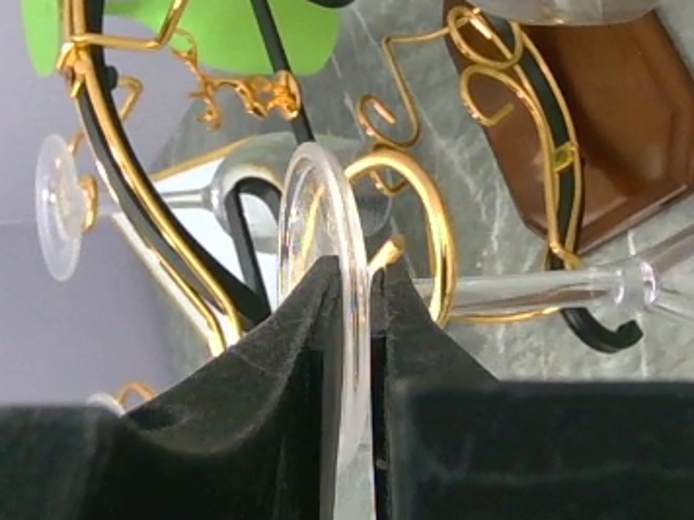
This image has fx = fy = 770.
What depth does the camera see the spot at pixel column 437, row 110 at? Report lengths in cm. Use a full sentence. The spot at pixel column 437, row 110 is at a depth of 54.4 cm.
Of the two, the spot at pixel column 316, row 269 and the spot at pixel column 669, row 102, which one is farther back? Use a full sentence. From the camera's viewpoint, the farther of the spot at pixel column 316, row 269 and the spot at pixel column 669, row 102 is the spot at pixel column 669, row 102.
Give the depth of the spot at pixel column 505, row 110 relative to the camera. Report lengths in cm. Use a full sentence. From the viewpoint of this photo, the spot at pixel column 505, row 110 is 46.1 cm away.
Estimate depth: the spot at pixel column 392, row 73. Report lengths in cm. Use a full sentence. The camera is separated from the spot at pixel column 392, row 73 by 58.0 cm.
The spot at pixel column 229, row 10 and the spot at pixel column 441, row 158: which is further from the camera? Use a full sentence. Measured from the camera, the farther of the spot at pixel column 229, row 10 and the spot at pixel column 441, row 158 is the spot at pixel column 441, row 158.
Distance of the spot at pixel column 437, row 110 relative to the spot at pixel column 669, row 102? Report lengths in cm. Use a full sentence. Between the spot at pixel column 669, row 102 and the spot at pixel column 437, row 110, the distance is 19.5 cm.
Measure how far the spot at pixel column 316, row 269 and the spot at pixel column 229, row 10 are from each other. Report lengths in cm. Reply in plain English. Straight-line distance, the spot at pixel column 316, row 269 to the spot at pixel column 229, row 10: 33.6 cm.
